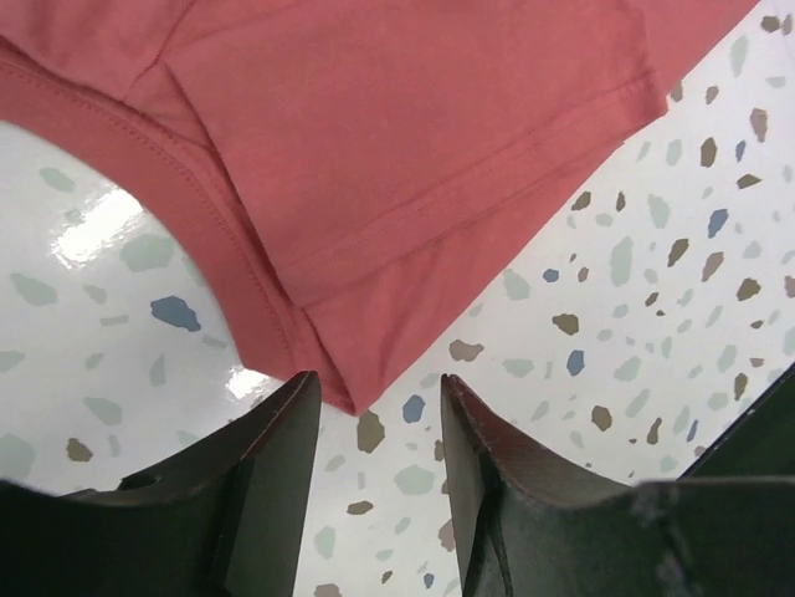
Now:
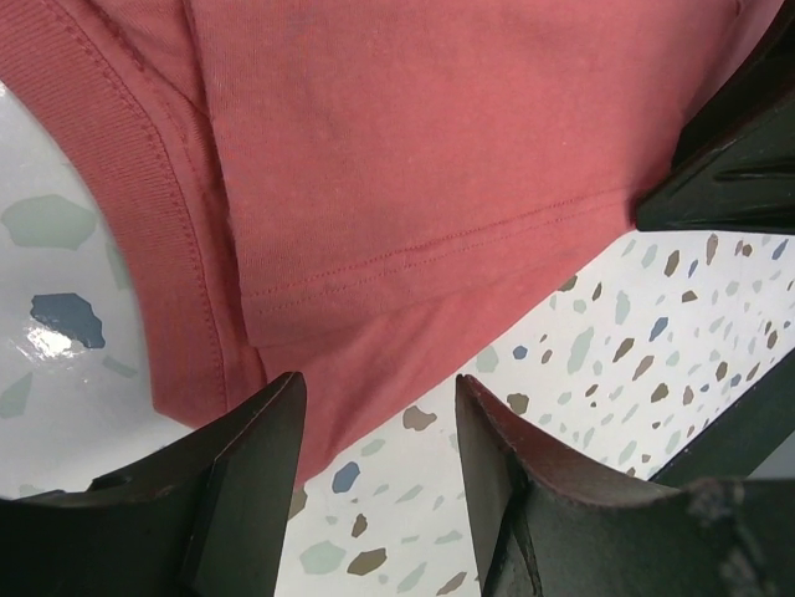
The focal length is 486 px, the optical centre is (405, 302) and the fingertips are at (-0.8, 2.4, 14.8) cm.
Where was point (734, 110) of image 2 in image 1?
out of view
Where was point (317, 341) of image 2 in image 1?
[346, 294]
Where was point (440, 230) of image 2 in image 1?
[421, 184]
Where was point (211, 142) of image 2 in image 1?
[225, 169]
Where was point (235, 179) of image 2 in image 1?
[245, 190]
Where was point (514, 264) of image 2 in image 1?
[503, 194]
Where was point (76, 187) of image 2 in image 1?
[157, 225]
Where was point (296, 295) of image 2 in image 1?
[315, 262]
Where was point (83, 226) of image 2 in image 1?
[167, 249]
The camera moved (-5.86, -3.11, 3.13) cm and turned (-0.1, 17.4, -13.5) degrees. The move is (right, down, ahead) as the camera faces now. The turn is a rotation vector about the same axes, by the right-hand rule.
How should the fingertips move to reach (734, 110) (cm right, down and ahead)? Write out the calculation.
Match in image 1: out of view, so can't triangulate
Depth by eye ≈ 20.3 cm
Right of the camera ≈ 14.0 cm
Down from the camera ≈ -8.2 cm
Offset = (right, down, depth) − fingertips = (14.0, -8.2, 20.3) − (-0.8, 2.4, 14.8) = (14.8, -10.6, 5.5) cm
Between the fingers? no
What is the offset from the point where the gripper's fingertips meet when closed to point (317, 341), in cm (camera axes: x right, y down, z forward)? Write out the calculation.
Match in image 1: (346, 294)
Lens distortion: small
Corrected for the turn = (346, 294) rotated by (0.1, -17.4, 13.5) degrees = (191, 259)
Shift in x = 191 − 317 = -126 px
Pixels from centre = 191 − 405 = -214 px
Depth = (focal length × move right − pixels from centre × move ahead) / shift = (486 × (-5.86) − (-214) × 3.13) / (-126) = (-2847.96 − (-669.82)) / (-126) = -2178.14 / (-126) = 17.3 cm
Right of the camera = (x − centre x) × depth / focal length = (317 − 405) × 17.3 / 486 = -3.1 cm
Down from the camera = (y − centre y) × depth / focal length = (341 − 302) × 17.3 / 486 = 1.4 cm
Offset = (right, down, depth) − fingertips = (-3.1, 1.4, 17.3) − (-0.8, 2.4, 14.8) = (-2.3, -1.0, 2.5) cm
Between the fingers? no
